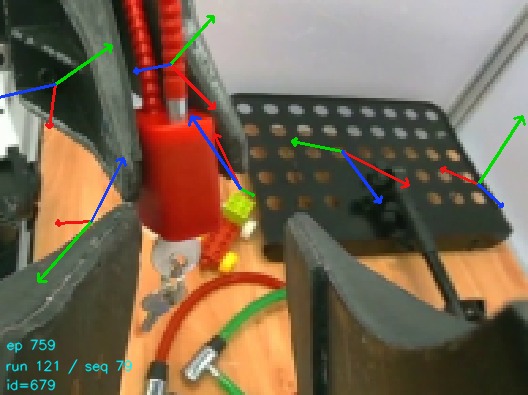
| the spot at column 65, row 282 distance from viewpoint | 9.3cm |
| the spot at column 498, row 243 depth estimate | 88.5cm |
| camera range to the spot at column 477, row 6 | 88.9cm |
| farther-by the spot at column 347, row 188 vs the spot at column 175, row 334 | 18.2cm |
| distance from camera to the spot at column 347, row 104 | 92.6cm |
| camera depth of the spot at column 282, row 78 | 92.6cm |
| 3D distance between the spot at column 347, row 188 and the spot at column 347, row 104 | 17.6cm |
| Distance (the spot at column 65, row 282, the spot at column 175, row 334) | 56.2cm |
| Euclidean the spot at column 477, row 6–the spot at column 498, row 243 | 36.5cm |
